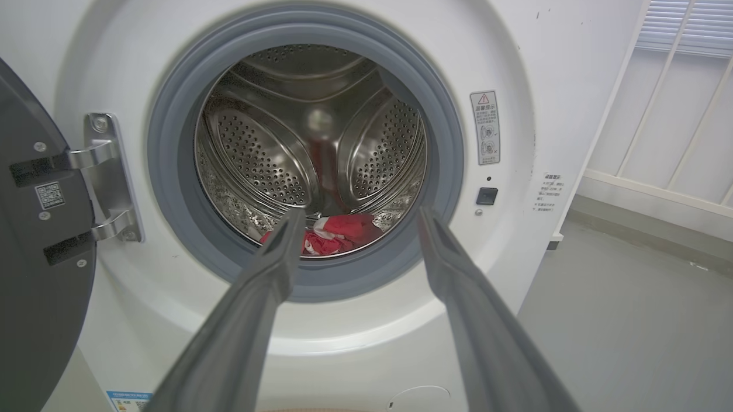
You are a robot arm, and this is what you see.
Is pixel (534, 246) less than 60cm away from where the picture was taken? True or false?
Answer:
true
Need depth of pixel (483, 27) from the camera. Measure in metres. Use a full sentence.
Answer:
From where the picture was taken, pixel (483, 27) is about 0.261m away.
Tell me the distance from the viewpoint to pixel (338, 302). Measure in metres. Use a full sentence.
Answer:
In camera coordinates, pixel (338, 302) has a depth of 0.410m.
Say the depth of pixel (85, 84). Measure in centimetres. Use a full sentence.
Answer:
In camera coordinates, pixel (85, 84) has a depth of 24.9cm.
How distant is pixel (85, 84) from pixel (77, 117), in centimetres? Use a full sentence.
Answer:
The Euclidean distance from pixel (77, 117) to pixel (85, 84) measures 3.3cm.
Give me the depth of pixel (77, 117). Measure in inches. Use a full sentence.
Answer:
Pixel (77, 117) has a depth from the camera of 10.1in.
